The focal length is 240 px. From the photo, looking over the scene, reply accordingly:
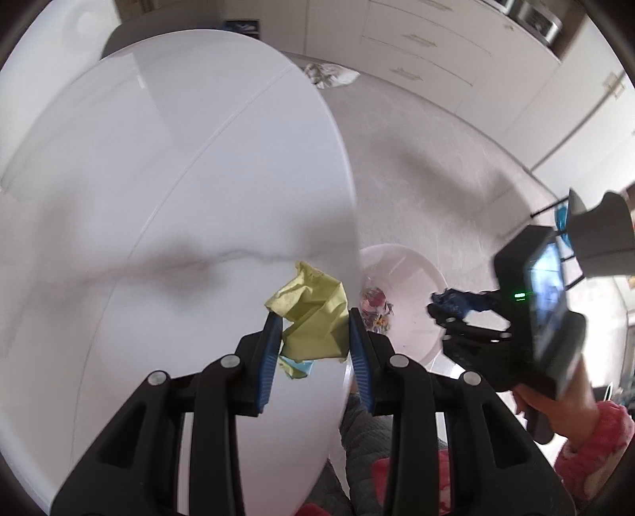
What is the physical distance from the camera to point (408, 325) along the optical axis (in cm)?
54.1

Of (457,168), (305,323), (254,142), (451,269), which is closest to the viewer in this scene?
(305,323)

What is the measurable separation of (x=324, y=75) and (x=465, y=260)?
4.634 feet

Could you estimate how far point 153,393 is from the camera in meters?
0.06

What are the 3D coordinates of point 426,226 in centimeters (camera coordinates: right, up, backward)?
(54.3, 15.7, -108.0)

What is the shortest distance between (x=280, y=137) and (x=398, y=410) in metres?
0.26

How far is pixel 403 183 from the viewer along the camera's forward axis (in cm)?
113.8

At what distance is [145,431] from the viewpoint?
0.04m

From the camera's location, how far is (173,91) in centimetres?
26.9

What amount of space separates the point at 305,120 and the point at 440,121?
62.72 inches

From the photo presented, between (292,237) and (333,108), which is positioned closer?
(292,237)

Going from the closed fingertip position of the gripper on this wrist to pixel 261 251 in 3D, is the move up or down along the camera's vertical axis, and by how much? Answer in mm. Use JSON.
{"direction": "up", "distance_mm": 41}

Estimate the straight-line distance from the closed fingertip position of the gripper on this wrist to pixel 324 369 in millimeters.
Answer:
76

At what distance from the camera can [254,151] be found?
23.7 centimetres

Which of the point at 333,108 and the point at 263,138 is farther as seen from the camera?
the point at 333,108

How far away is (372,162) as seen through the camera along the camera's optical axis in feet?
3.81

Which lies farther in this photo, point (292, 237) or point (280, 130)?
point (280, 130)

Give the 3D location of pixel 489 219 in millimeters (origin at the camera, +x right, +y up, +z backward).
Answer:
(1011, 224, -1129)

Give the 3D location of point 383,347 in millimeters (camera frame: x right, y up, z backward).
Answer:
(27, -34, -87)

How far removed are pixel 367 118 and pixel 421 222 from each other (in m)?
0.70

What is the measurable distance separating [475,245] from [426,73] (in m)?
1.19

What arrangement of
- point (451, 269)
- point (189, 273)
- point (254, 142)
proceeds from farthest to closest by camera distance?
point (451, 269)
point (254, 142)
point (189, 273)

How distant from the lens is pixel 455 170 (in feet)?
3.94

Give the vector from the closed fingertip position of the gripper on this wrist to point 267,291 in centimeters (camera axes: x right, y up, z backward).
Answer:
(-3.8, 0.8, -6.7)

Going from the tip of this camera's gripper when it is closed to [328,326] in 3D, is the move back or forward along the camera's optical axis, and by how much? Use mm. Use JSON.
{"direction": "back", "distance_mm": 21}

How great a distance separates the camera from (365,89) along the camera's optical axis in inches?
53.38

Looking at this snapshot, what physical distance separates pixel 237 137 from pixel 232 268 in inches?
5.98
